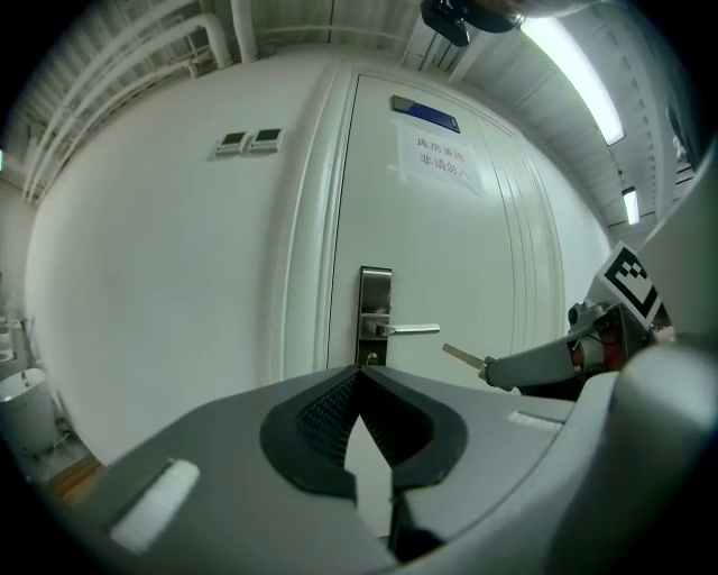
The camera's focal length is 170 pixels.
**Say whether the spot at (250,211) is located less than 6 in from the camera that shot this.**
no

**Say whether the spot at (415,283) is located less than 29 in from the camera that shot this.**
yes

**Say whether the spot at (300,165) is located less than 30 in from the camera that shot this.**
yes

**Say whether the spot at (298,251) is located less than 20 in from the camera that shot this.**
yes

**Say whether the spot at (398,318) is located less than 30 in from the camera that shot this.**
yes

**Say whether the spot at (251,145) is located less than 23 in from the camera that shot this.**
yes

